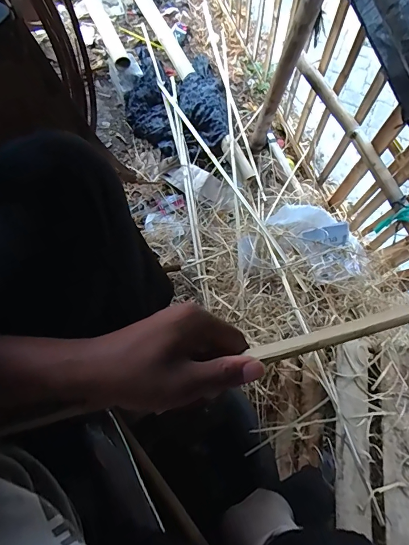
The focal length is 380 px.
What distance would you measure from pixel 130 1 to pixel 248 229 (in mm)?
1398

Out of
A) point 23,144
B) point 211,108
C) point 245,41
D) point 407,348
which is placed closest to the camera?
point 23,144

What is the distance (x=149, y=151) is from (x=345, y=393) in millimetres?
1089

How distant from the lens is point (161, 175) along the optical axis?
1.413m

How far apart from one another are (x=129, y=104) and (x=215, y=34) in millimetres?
631

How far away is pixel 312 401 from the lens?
3.061 feet

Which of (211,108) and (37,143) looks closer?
(37,143)

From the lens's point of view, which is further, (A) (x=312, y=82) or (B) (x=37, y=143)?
(A) (x=312, y=82)

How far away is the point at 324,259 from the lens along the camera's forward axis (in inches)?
47.71

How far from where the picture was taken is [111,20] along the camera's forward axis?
5.609ft

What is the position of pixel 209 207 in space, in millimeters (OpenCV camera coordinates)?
(23, -259, 1392)

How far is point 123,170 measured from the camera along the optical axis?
0.690 metres

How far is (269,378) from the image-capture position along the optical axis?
114.1 cm

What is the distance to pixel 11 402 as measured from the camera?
34.0 centimetres

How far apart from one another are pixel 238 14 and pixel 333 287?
1.431 metres

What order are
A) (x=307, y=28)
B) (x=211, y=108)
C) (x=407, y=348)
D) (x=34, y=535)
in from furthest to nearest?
(x=211, y=108) > (x=407, y=348) > (x=307, y=28) > (x=34, y=535)

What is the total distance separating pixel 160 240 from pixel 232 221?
26.8 centimetres

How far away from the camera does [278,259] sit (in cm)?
125.0

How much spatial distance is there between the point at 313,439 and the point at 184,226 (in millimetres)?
796

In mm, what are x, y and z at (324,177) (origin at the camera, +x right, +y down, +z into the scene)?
(448, -367, 1353)

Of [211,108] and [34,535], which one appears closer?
[34,535]

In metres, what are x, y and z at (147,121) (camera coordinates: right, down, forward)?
(-0.226, -0.620, 1.450)

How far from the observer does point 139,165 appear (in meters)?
1.422
